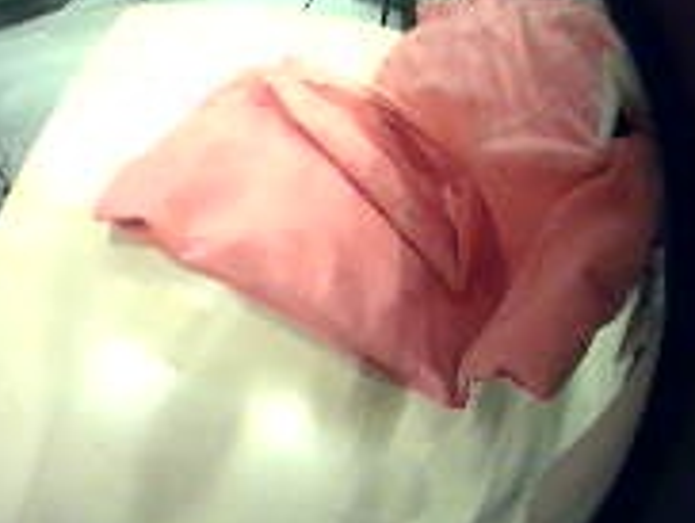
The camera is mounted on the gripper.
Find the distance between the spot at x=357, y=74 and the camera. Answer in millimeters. The depth of the spot at x=357, y=74 is 310 mm.
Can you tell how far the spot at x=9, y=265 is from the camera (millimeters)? The scene depth at the spot at x=9, y=265 is 125 mm.
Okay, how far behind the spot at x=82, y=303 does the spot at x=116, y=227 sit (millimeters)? The distance from the camera to the spot at x=116, y=227 exceeds that to the spot at x=82, y=303 by 23 mm.
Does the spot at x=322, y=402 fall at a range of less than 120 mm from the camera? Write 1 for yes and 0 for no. 0
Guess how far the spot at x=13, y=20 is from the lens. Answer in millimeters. The z-distance from the camera to the spot at x=13, y=20 is 761 mm.
